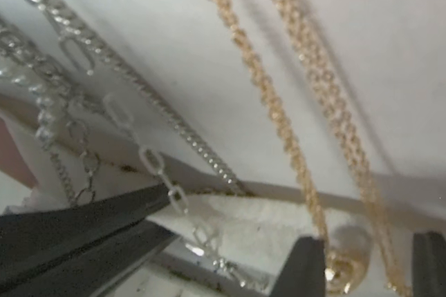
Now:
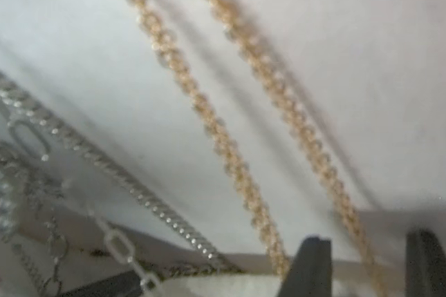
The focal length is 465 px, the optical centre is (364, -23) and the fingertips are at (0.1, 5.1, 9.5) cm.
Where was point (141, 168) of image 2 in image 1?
[172, 94]
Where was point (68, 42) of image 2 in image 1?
out of view
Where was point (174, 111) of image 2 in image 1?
[208, 43]
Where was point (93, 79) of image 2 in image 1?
[136, 6]
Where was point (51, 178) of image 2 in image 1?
[91, 94]
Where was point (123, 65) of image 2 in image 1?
out of view
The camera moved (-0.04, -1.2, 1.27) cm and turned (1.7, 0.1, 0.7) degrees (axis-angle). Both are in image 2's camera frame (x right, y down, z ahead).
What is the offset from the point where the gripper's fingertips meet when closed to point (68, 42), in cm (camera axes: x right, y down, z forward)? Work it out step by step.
In image 1: out of view, so can't triangulate
Estimated depth: about 7.6 cm
Right of the camera = (x - centre x) * depth / focal length = (68 - 364) * 7.6 / 465 = -4.8 cm
Down from the camera = (y - centre y) * depth / focal length = (42 - (-23)) * 7.6 / 465 = 1.1 cm
From the fingertips = (right, down, depth) - fingertips = (-4.8, 1.1, 7.6) - (0.1, 5.1, 9.5) = (-4.9, -4.0, -1.9) cm
Is that point where the fingertips would close? no
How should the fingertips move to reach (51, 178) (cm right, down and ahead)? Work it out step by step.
In image 1: (91, 94)
Lens distortion: small
Without the rotation = (91, 94) rotated by (-1.7, -0.1, -0.7) degrees = (89, 112)
Shift in y = 112 - 178 = -66 px
Pixels from centre = 112 - (-23) = 135 px
Depth = (focal length * move down - pixels from centre * move ahead) / shift = (465 * (-1.2) - 135 * 1.27) / (-66) = (-558 - 171.45) / (-66) = -729.45 / (-66) = 11.1 cm
Right of the camera: about -7.5 cm
Down from the camera: about 4.4 cm
From the fingertips = (right, down, depth) - fingertips = (-7.5, 4.4, 11.1) - (0.1, 5.1, 9.5) = (-7.6, -0.7, 1.6) cm
Is that point where the fingertips would close? no
